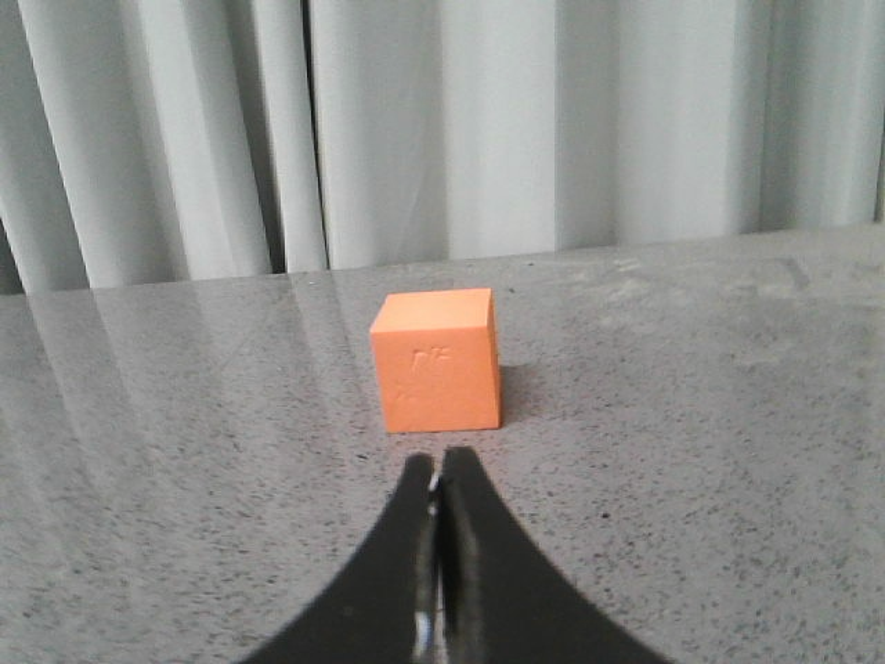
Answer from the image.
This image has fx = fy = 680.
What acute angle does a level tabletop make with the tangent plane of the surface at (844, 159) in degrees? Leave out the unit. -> 89
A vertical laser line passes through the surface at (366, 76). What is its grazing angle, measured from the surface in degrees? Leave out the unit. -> 8
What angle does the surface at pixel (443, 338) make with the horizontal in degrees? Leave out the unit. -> 88
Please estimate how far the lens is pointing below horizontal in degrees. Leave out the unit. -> 21
